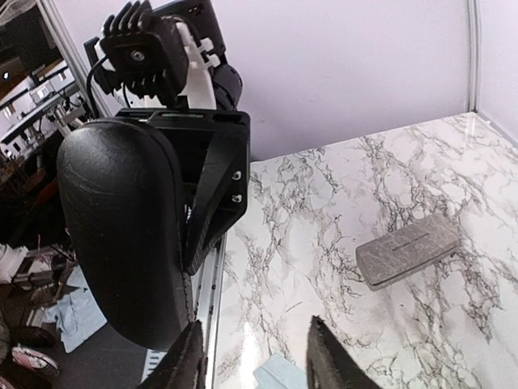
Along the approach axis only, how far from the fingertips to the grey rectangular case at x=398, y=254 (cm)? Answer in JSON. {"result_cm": 21.7}
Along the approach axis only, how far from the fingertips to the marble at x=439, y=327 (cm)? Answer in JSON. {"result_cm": 11.4}
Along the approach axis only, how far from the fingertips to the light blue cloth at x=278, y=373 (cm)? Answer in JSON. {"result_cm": 12.0}
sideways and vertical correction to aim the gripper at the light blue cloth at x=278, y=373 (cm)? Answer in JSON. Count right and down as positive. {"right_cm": 3.4, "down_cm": 26.8}
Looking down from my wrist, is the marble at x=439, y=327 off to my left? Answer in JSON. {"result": false}
